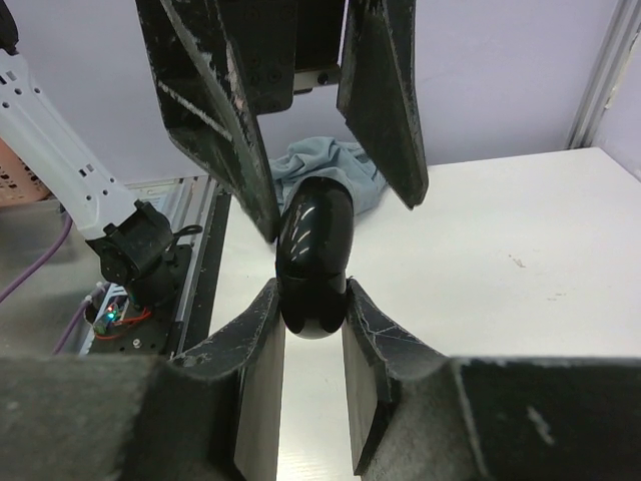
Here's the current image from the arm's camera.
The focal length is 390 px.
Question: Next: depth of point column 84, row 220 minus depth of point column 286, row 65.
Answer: Point column 84, row 220 is farther by 25.8cm.

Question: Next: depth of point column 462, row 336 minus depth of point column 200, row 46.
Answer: Point column 462, row 336 is farther by 35.3cm.

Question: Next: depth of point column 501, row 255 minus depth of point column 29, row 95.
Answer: Point column 501, row 255 is farther by 18.0cm.

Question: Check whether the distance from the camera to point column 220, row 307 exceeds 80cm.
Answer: no

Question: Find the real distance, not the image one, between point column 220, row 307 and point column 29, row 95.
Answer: Around 32.0cm, point to point.

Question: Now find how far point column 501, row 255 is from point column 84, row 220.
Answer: 53.7cm or so.

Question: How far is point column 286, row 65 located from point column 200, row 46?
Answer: The distance is about 6.1cm.

